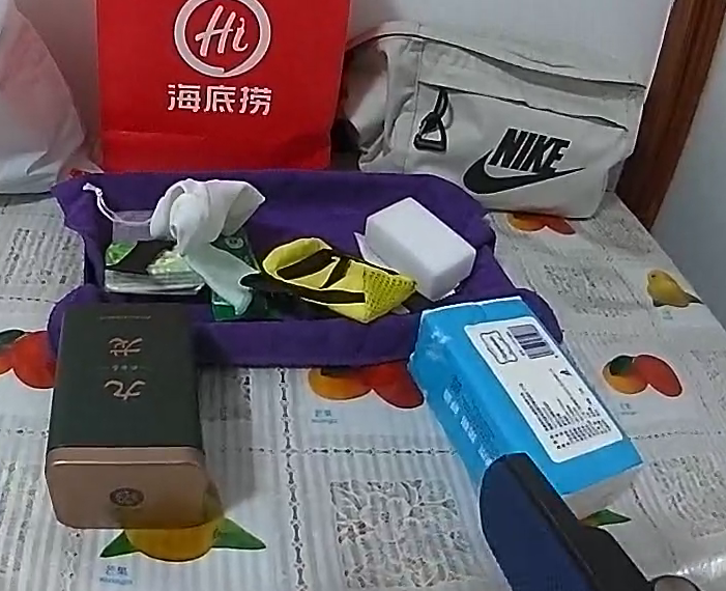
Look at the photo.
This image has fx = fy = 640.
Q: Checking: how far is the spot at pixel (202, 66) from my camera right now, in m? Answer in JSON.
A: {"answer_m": 0.538}
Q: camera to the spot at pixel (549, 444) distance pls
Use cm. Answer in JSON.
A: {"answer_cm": 35.6}
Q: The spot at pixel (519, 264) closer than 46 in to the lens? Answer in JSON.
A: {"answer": true}
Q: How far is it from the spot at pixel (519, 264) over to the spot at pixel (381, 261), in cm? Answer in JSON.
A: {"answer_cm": 16.8}
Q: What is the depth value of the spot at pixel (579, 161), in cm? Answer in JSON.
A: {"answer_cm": 66.7}
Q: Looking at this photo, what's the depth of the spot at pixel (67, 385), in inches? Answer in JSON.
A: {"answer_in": 12.1}
